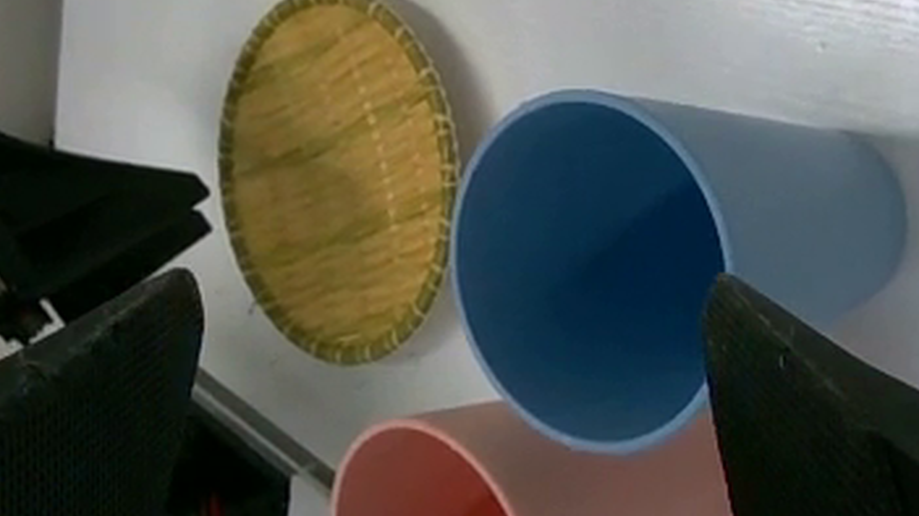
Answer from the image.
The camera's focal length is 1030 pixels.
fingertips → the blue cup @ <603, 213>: 16.3 centimeters.
